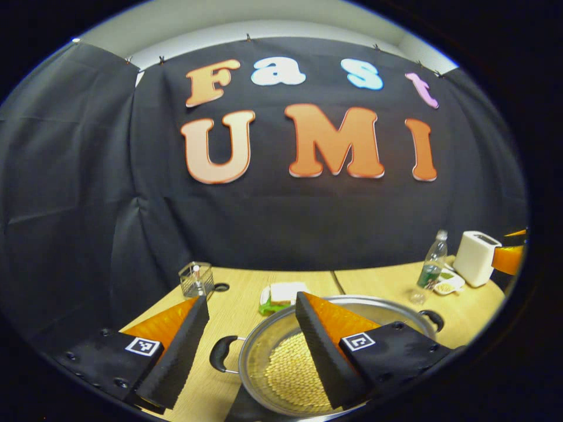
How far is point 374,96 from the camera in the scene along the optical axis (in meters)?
0.56

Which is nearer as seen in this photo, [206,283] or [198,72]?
[206,283]

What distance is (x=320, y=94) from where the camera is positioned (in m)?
0.58

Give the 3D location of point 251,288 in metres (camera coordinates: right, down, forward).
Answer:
(-0.089, 0.291, 0.565)

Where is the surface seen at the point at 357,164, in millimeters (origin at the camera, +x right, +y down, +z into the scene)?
(288, -188, 639)

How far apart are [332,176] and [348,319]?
0.61 metres

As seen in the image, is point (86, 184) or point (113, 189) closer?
point (86, 184)

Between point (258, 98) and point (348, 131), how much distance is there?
36.8 cm

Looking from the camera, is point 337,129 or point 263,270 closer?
point 337,129

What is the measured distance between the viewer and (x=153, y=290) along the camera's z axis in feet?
2.11

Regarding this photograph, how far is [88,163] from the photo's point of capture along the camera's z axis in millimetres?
397

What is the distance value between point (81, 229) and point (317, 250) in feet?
2.98

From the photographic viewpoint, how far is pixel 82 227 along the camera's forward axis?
373 millimetres

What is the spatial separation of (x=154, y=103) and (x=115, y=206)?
1.960 feet

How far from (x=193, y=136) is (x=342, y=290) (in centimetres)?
86.3

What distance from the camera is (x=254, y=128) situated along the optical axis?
640 mm

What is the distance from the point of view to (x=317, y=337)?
8.4 cm

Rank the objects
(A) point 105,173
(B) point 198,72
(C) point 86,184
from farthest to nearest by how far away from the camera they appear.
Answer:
1. (B) point 198,72
2. (A) point 105,173
3. (C) point 86,184

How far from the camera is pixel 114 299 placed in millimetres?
436

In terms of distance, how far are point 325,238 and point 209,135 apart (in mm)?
652

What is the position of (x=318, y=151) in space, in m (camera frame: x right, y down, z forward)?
(0.143, -0.242, 0.646)

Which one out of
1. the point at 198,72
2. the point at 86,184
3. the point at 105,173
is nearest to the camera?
the point at 86,184

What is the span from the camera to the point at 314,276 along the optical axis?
648 millimetres
